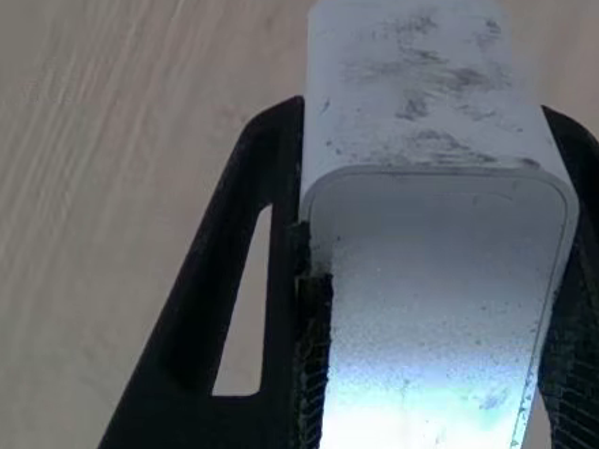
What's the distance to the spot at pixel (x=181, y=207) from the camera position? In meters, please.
About 0.296m from the camera.
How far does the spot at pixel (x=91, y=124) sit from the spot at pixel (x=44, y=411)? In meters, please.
Around 0.096m.
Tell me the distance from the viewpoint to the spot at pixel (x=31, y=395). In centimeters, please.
Depth: 29.3cm.
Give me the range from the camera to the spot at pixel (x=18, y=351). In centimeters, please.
Depth: 28.7cm.
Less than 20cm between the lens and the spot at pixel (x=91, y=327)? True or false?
False
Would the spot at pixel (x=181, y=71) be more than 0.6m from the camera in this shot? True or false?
False
